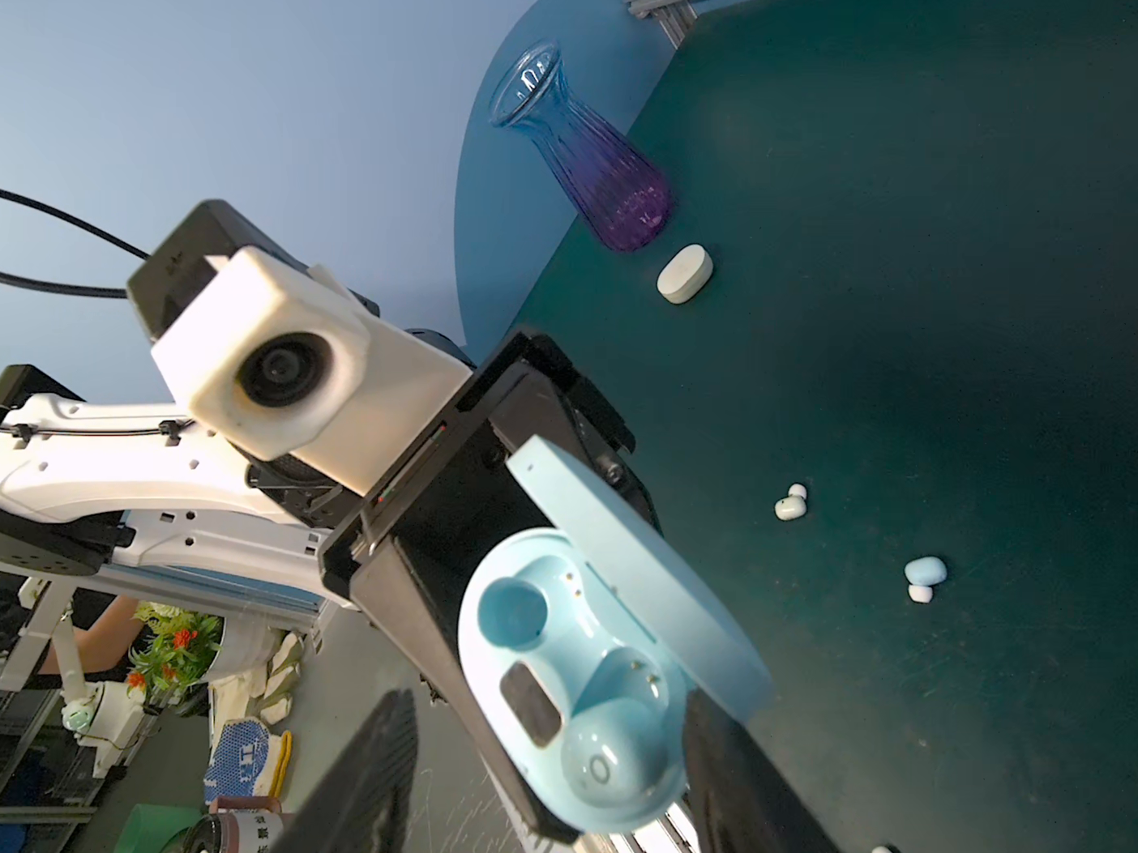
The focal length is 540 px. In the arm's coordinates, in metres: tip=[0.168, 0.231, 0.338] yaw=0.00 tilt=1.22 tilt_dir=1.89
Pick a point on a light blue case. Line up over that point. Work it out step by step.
Light blue case: at (582, 603)
Spot straight below the gripper: (594, 731)
Error right in the picture ≈ -0.002 m
Error up in the picture ≈ 0.023 m
Picture right, in the arm's axes = (cos(yaw), sin(yaw)) = (cos(0.00), sin(0.00)) = (1.000, 0.000)
Picture up, in the arm's axes = (-sin(yaw), cos(yaw)) = (0.000, 1.000)
Move = error right · picture right + error up · picture up = -0.002 · (1.000, 0.000) + 0.023 · (0.000, 1.000) = (-0.002, 0.023) m
Goal = tip + move = (0.168, 0.231) + (-0.002, 0.023) = (0.166, 0.254) m
Length of the move = √((-0.002)² + 0.023²) = 0.023 m
Already lined up (within 0.02 m)? 0.023 ≥ 0.02, so no
